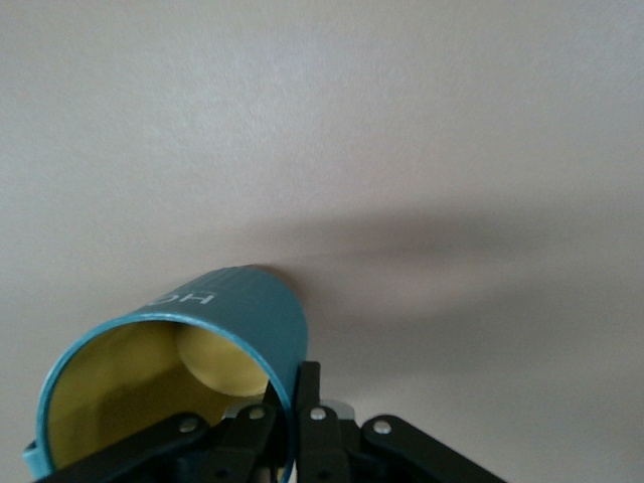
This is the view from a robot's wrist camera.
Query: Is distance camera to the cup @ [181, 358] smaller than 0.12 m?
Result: Nope.
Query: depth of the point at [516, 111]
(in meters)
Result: Approx. 0.214 m.
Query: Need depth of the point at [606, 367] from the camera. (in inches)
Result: Approx. 9.4 in.
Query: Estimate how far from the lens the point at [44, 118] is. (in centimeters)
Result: Approx. 22.4 cm.
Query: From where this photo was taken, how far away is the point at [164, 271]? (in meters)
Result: Approx. 0.237 m.
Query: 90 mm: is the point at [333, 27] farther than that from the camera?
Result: Yep.
